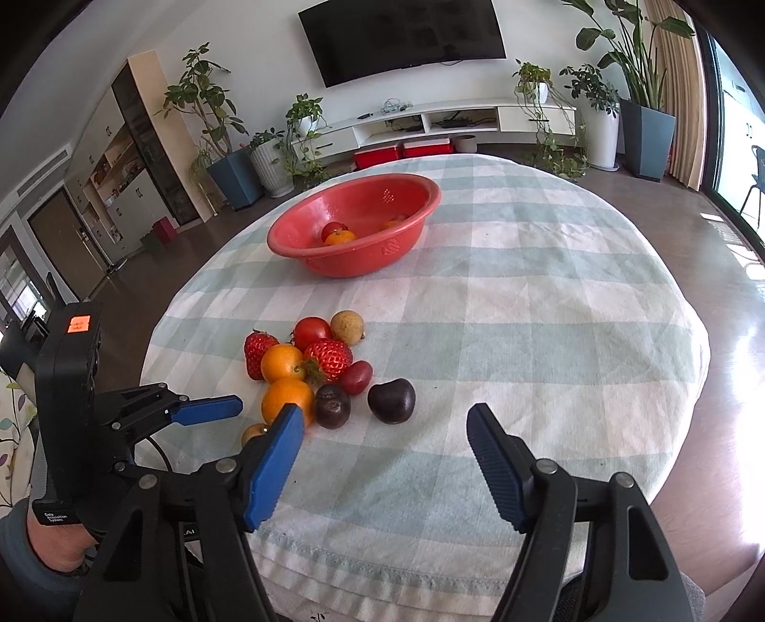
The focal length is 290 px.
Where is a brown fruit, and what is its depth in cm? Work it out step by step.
Position in the image: (346, 325)
Edges: (342, 311), (354, 344)
Span in the image = √((354 - 342)² + (344 - 311)²) = 35 px
Physical span ≈ 2.8 cm
Depth = focal length · physical span / span in the image = 290 · 2.8 / 35 = 23.2 cm
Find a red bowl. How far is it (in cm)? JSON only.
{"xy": [362, 204], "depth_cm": 36.7}
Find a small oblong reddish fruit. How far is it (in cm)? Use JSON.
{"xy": [357, 376], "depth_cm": 20.0}
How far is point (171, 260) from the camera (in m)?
2.200
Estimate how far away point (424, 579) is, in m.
0.110
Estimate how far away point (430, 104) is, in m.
1.619
